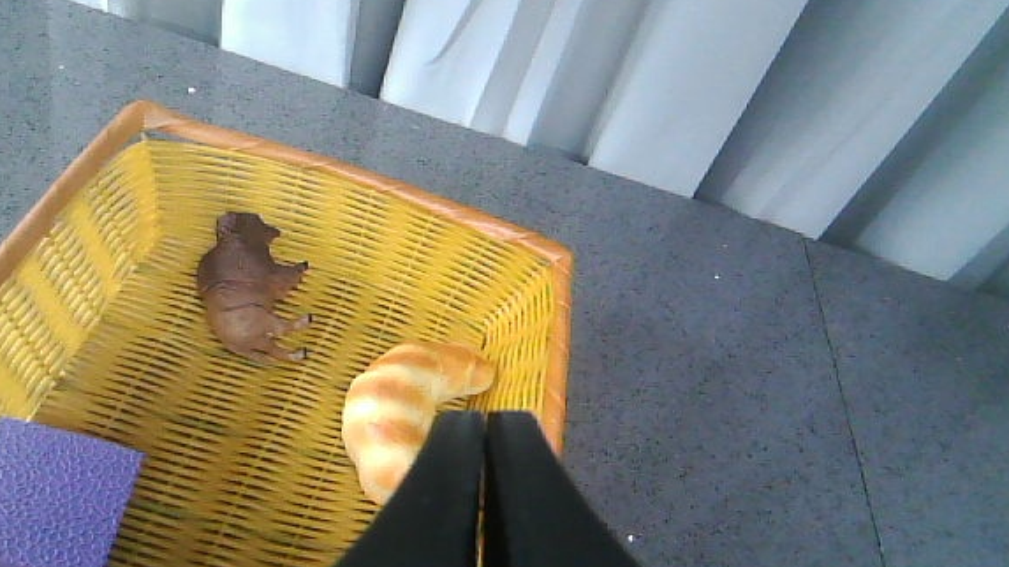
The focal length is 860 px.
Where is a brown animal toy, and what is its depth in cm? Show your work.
Location: (240, 282)
Edge pixels: (254, 213), (254, 360)
Size in the image = 360 - 213 = 147 px
True size ≈ 8.8 cm
Distance from the camera = focal length · true size / size in the image = 860 · 8.8 / 147 = 51.5 cm
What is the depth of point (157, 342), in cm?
48.2
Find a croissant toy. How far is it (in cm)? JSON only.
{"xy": [393, 397], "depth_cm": 46.0}
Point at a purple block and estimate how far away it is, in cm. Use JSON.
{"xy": [29, 529], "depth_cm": 33.8}
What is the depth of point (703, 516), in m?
0.530
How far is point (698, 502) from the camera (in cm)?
53.6
